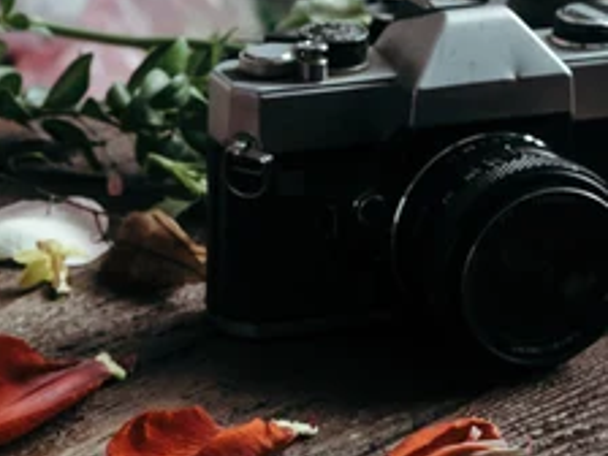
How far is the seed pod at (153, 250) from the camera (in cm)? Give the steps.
Endpoints: (101, 263), (206, 263)
Actual size ≈ 3.0 cm
Size in pixels = 206 - 101 = 105 px
Focal length ≈ 3720 px
Distance from the camera = focal length · actual size / size in pixels = 3720 · 3.0 / 105 = 106.3 cm
